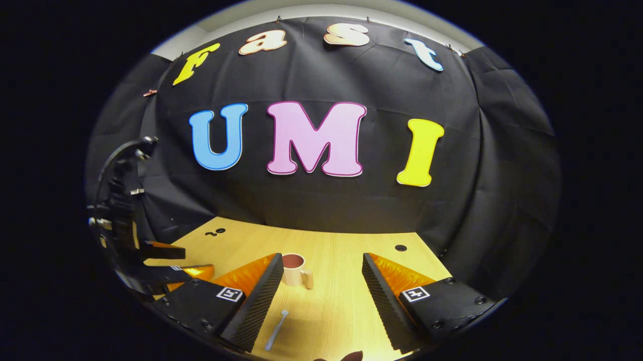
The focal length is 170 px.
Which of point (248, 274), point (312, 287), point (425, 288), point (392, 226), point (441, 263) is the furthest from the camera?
point (392, 226)

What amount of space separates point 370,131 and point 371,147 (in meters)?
0.069

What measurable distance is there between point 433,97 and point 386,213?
63.1 cm

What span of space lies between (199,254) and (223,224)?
297 mm

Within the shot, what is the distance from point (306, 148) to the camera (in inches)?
22.49

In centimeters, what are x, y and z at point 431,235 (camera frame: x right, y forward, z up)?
(57.7, 66.9, -30.6)

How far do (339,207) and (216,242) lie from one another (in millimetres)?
582

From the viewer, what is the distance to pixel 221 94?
48.0 centimetres

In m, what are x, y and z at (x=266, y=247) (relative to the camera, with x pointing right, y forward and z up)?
(-0.220, 0.578, -0.288)

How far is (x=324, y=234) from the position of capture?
27.71 inches

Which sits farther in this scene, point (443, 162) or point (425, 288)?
point (443, 162)

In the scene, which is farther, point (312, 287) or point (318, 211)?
point (318, 211)

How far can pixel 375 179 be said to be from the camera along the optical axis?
23.73 inches

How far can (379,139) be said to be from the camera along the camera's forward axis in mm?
553

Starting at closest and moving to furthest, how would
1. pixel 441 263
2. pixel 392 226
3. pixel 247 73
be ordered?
pixel 441 263, pixel 247 73, pixel 392 226

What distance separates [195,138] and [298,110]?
49.9 cm

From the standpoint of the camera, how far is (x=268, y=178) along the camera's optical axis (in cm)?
62.5

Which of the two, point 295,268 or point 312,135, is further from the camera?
point 312,135

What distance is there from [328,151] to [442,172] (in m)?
0.513

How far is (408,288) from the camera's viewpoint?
0.240 feet

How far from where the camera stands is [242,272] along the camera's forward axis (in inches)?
3.86

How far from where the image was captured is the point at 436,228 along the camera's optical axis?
651 mm

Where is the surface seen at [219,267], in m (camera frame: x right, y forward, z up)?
(-0.359, 0.413, -0.331)
